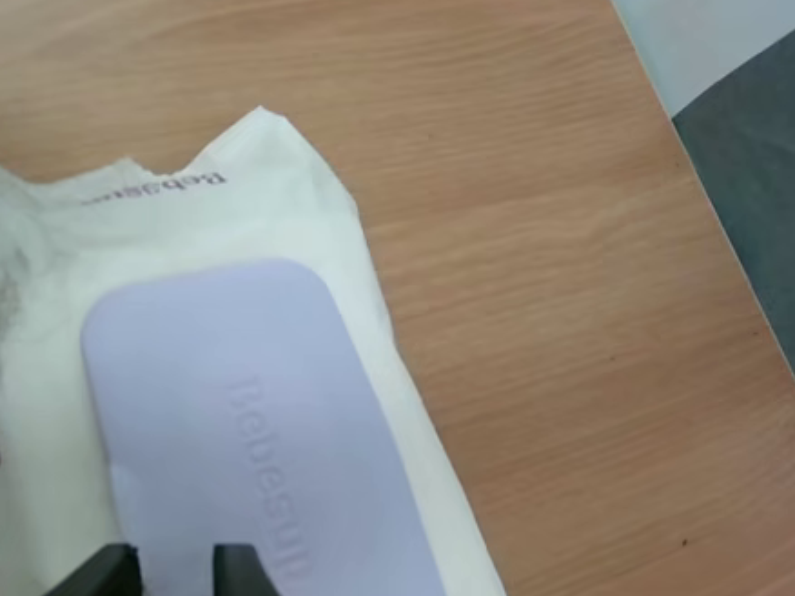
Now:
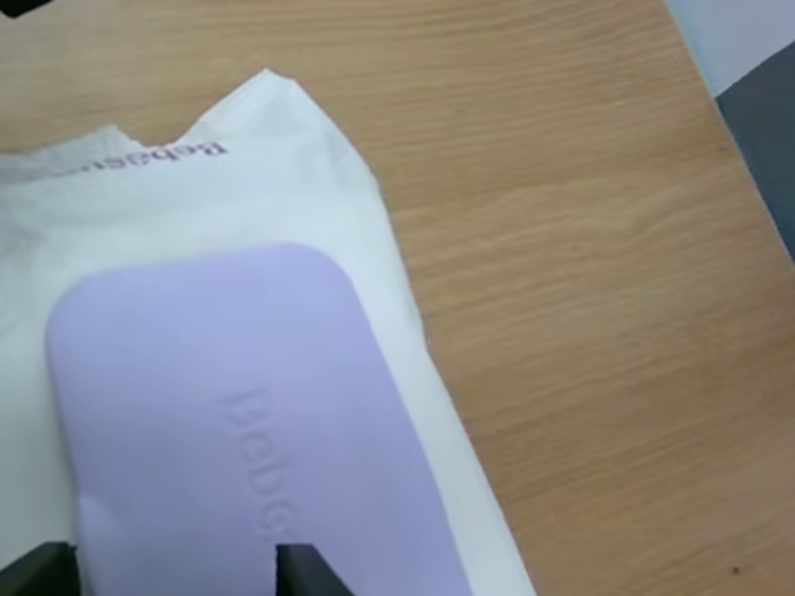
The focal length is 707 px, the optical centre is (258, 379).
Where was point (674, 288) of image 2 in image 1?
[630, 291]
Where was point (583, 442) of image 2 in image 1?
[545, 429]
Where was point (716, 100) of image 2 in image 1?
[672, 120]
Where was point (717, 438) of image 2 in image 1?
[668, 426]
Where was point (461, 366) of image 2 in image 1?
[435, 362]
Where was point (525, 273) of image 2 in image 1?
[493, 279]
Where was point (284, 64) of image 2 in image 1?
[277, 97]
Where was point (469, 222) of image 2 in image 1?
[442, 235]
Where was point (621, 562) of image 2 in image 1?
[579, 535]
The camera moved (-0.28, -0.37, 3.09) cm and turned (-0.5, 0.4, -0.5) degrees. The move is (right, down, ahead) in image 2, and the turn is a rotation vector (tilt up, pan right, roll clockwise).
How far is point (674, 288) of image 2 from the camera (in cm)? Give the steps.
Match in image 1: (630, 291)
Lens distortion: small
With the camera's turn undone = (630, 291) rotated by (0.5, -0.4, 0.5) degrees = (625, 288)
Disparity in x = 625 − 674 = -49 px
Pixels from centre = 625 − 258 = 367 px
Depth = (focal length × move right − pixels from centre × move ahead) / disparity = (707 × (-0.28) − 367 × 3.09) / (-49) = (-197.96 − 1134.03) / (-49) = -1331.99 / (-49) = 27.2 cm
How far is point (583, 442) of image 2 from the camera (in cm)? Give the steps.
Match in image 1: (545, 429)
Lens distortion: small
With the camera's turn undone = (545, 429) rotated by (0.5, -0.4, 0.5) degrees = (539, 425)
Disparity in x = 539 − 583 = -44 px
Pixels from centre = 539 − 258 = 281 px
Depth = (focal length × move right − pixels from centre × move ahead) / disparity = (707 × (-0.28) − 281 × 3.09) / (-44) = (-197.96 − 868.29) / (-44) = -1066.25 / (-44) = 24.2 cm
